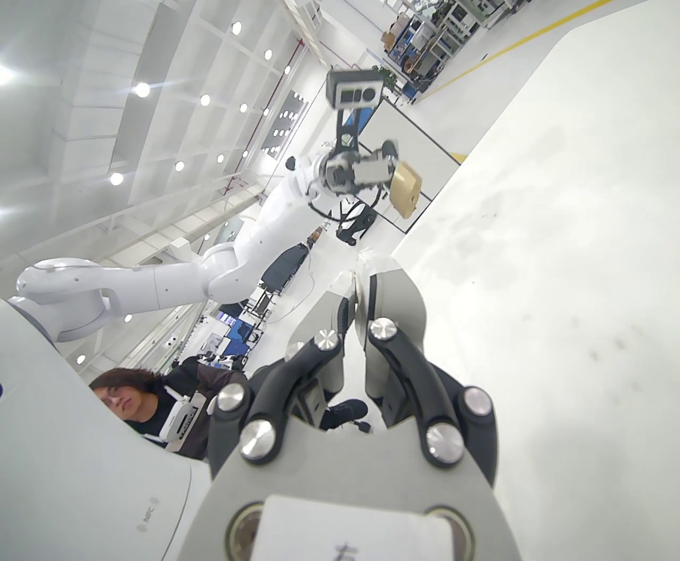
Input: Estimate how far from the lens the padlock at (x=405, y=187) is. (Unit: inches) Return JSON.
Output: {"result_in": 8.9}
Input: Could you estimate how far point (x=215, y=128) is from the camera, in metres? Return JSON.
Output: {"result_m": 5.002}
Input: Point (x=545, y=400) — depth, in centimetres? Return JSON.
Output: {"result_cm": 17.4}
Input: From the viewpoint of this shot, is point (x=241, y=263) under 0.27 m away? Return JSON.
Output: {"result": false}
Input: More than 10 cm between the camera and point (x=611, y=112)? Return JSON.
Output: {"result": true}
